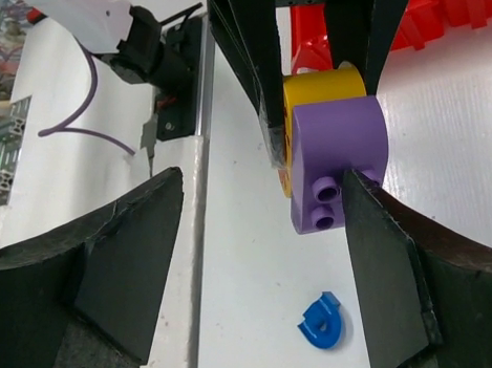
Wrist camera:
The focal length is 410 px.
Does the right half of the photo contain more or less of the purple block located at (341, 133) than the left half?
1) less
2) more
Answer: 2) more
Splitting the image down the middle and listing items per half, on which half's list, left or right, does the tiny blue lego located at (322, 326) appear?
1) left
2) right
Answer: 2) right
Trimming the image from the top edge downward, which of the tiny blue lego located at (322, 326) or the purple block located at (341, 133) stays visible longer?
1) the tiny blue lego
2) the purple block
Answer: 1) the tiny blue lego
